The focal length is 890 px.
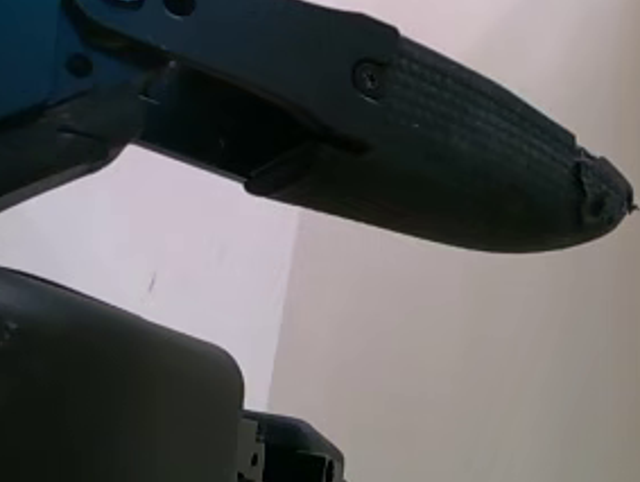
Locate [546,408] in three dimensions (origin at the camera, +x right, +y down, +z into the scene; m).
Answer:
(0.122, 0.090, 0.531)

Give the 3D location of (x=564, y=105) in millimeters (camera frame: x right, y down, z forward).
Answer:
(152, -87, 584)

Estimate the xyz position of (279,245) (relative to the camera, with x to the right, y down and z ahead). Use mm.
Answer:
(-26, 2, 551)

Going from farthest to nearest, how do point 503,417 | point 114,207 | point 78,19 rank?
point 503,417 → point 114,207 → point 78,19

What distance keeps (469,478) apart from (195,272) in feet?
0.655

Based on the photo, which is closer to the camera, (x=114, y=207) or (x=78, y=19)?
(x=78, y=19)

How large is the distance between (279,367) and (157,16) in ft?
1.601

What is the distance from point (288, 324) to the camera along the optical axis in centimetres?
56.8

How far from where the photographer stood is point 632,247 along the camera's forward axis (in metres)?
0.545

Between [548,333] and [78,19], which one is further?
[548,333]

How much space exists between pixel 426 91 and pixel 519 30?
537 mm

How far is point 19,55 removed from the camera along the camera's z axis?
0.080 m

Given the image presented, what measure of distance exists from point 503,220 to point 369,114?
21 millimetres

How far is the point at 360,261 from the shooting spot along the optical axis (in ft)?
1.872

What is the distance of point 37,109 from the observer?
0.081 metres

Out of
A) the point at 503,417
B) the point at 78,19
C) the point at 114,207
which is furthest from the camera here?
the point at 503,417

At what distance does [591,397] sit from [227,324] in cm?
20.5

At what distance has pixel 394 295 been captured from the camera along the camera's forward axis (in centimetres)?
56.2

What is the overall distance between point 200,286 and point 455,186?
365 mm

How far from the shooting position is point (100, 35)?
83mm

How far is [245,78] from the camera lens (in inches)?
3.43

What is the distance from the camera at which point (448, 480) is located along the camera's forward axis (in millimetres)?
530
